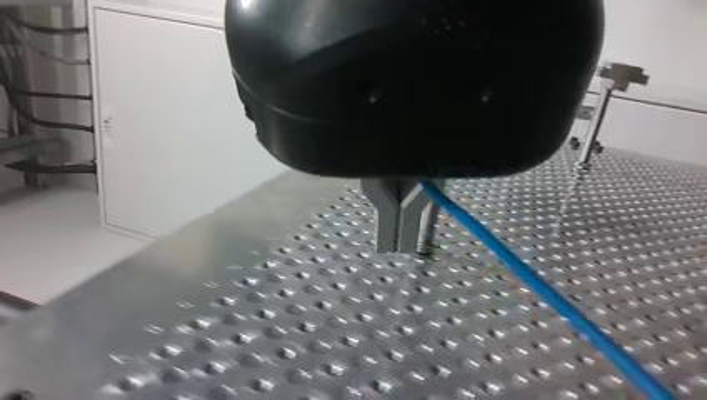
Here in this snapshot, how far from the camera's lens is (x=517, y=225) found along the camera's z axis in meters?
0.374

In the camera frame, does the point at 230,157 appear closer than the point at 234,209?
No

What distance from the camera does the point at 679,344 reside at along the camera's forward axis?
0.254 metres

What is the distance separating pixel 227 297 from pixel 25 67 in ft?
6.111

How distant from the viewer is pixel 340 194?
380 millimetres

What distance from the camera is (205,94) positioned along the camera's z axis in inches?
54.29

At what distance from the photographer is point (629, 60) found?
127.4cm

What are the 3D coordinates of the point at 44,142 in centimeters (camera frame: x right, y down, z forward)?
(-112.3, -26.1, 181.2)

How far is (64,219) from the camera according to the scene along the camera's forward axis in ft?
5.497

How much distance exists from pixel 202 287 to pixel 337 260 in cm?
7.6

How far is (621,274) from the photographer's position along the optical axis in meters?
0.325

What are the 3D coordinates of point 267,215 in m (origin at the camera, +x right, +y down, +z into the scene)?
(-0.059, 0.000, 0.325)

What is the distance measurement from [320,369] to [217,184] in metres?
1.346

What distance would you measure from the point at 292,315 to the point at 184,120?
1.326m

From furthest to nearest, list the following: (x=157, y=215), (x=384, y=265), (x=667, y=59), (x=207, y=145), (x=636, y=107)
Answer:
(x=157, y=215), (x=207, y=145), (x=667, y=59), (x=636, y=107), (x=384, y=265)

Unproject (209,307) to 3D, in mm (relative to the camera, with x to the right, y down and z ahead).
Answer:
(-67, 41, 225)

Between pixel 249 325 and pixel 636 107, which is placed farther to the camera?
pixel 636 107

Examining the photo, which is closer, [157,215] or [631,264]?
[631,264]

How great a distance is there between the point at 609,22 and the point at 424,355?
4.316 feet

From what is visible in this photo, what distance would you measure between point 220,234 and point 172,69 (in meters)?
1.240

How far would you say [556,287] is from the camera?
29.3 centimetres

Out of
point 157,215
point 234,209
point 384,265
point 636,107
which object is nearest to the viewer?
point 384,265

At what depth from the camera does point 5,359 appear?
179 mm
